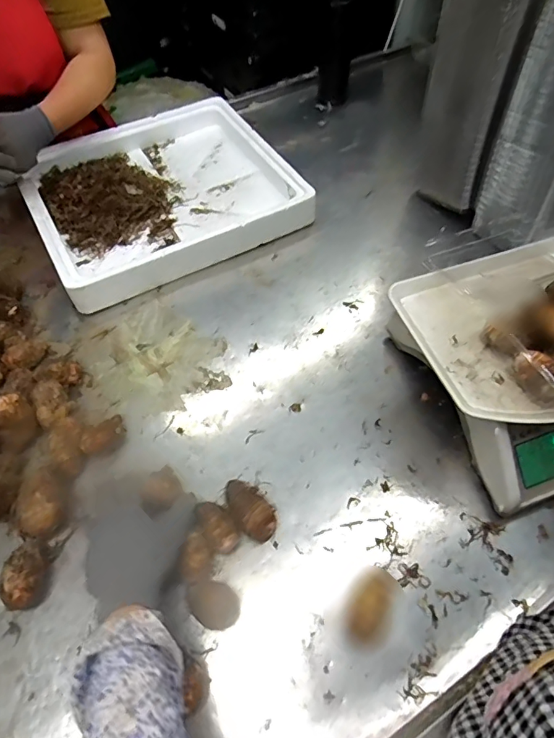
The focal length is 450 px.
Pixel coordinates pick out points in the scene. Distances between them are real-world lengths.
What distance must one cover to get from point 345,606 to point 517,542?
8.44 inches

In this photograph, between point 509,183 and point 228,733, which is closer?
point 228,733

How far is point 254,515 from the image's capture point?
0.517 meters

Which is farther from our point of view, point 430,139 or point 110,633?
point 430,139

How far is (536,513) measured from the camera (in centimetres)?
54.3

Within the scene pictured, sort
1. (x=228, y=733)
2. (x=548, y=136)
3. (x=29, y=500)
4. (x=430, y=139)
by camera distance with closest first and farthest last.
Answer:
(x=228, y=733) → (x=29, y=500) → (x=548, y=136) → (x=430, y=139)

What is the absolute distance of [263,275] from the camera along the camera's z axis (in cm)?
78.6

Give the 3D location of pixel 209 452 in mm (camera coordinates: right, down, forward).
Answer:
(-89, 109, 595)

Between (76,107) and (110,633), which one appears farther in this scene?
(76,107)

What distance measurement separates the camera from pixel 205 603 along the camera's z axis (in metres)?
0.481

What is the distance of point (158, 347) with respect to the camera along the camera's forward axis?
68.8cm

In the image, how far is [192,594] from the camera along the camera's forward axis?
1.576 ft

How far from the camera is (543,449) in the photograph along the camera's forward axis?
1.747 ft

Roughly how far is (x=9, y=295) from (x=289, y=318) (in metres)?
0.444

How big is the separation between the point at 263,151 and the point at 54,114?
0.390 metres

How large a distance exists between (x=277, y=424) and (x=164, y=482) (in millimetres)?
164

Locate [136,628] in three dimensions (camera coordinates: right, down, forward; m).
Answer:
(-0.116, 0.214, 0.375)

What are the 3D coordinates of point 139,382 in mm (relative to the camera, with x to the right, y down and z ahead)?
(-200, 19, 662)

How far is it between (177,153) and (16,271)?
393mm

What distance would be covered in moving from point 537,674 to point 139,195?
0.854 meters

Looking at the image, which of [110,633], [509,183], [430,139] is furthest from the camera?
[430,139]

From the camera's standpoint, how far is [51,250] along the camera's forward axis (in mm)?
720

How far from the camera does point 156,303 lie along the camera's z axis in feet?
2.398
